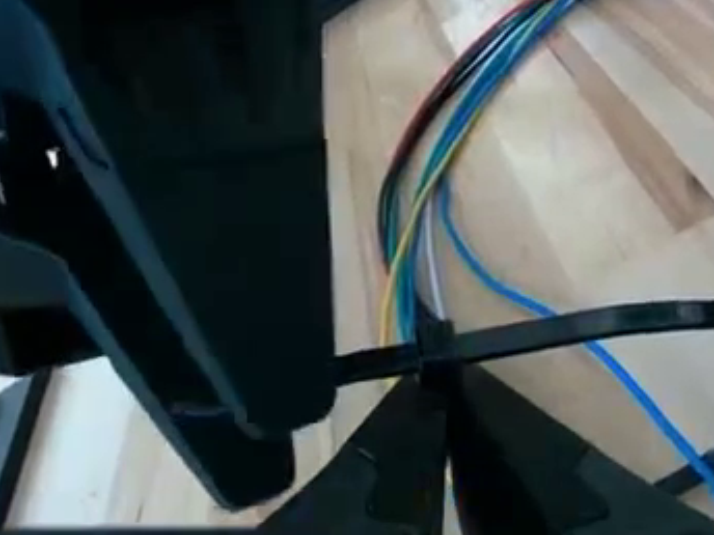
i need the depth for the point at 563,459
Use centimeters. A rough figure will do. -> Roughly 7 cm.
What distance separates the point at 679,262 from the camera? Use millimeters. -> About 182 mm from the camera.
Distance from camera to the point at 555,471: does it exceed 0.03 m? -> yes
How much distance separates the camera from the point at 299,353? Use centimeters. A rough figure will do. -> 10 cm or so.
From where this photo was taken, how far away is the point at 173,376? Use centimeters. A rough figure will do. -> It's 12 cm away.
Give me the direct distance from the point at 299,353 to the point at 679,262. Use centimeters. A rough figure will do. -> I'd say 13 cm.
